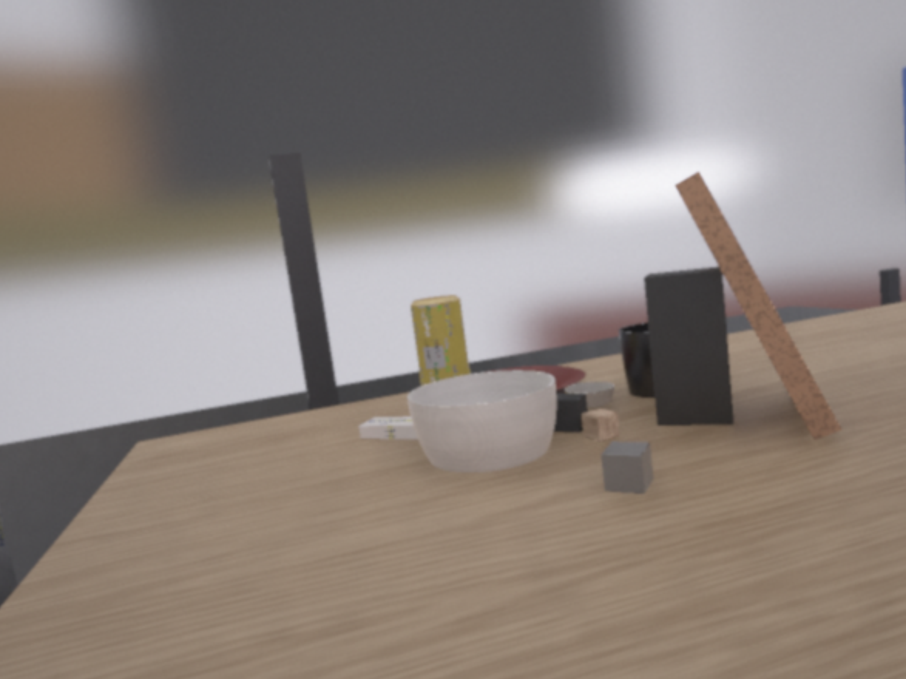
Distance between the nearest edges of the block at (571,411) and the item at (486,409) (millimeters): 7 mm
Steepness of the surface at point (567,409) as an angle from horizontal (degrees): 90°
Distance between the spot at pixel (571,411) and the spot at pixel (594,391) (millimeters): 133 mm
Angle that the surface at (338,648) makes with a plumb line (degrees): 90°
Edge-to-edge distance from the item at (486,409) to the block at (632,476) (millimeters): 71 mm
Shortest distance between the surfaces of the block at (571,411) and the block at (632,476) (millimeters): 120 mm
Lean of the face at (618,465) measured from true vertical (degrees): 0°
